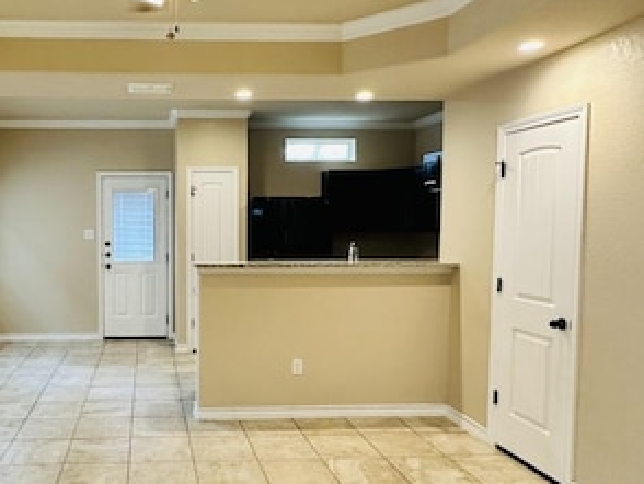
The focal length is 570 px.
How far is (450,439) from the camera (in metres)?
3.98

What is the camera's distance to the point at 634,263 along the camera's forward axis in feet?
9.73

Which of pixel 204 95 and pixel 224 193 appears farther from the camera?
pixel 224 193

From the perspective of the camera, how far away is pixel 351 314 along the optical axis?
167 inches

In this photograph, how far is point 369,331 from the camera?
14.0 feet

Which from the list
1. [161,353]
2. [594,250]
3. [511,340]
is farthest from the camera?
[161,353]

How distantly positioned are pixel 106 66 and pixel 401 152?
4584 mm

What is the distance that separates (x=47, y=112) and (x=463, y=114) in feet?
13.1

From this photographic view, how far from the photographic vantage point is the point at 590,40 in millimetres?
3193

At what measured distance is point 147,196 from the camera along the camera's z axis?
6347 millimetres

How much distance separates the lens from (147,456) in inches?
126

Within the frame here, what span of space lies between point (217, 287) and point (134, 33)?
176cm

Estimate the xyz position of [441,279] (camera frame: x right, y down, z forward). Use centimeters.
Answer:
(77, 27, 441)

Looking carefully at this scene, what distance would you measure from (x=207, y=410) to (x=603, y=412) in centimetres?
227

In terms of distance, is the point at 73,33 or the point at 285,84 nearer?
the point at 73,33

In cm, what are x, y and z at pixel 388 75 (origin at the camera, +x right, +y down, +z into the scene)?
(35, -102, 375)

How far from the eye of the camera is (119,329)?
630 cm

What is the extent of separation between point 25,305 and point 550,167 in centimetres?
536

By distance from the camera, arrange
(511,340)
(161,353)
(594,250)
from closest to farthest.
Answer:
(594,250), (511,340), (161,353)

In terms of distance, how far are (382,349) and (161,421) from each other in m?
1.67

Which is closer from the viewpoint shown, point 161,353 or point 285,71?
point 285,71

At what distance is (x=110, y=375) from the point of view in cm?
484

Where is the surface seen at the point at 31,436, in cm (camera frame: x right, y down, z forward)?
(-188, 127, 330)
